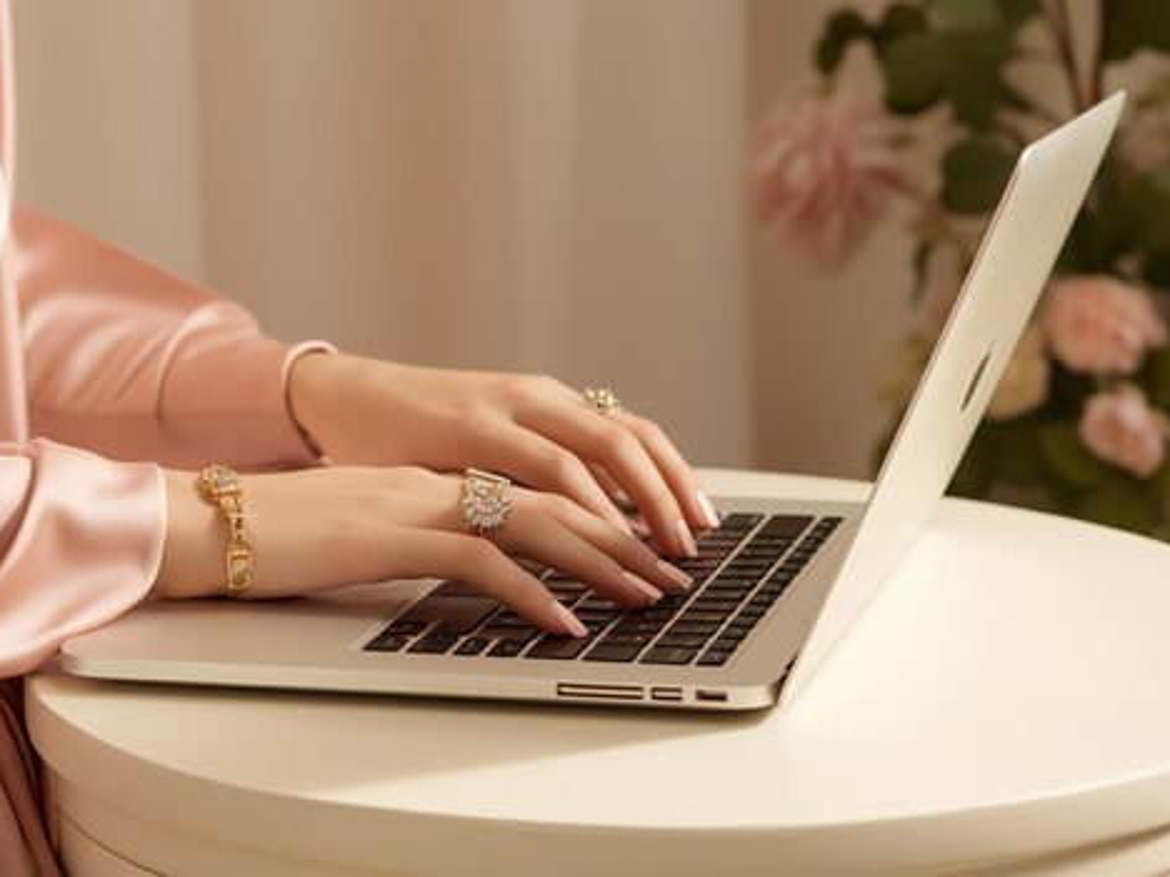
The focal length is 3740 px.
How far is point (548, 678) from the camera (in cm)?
117.8
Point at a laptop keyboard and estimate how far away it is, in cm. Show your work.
Position in the image: (626, 630)
Edge pixels: (366, 650), (841, 520)
Apparent size = √((841 - 366)² + (650 - 520)²) = 492 px
True size ≈ 16.7 cm
Distance = focal length × true size / apparent size = 3740 × 16.7 / 492 = 126.9 cm
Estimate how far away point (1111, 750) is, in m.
1.148
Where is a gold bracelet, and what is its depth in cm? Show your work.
Position in the image: (233, 510)
Edge pixels: (218, 465), (243, 590)
Apparent size = √((243 - 218)² + (590 - 465)²) = 127 px
True size ≈ 4.4 cm
Distance = focal length × true size / apparent size = 3740 × 4.4 / 127 = 129.6 cm
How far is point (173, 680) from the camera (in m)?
1.220
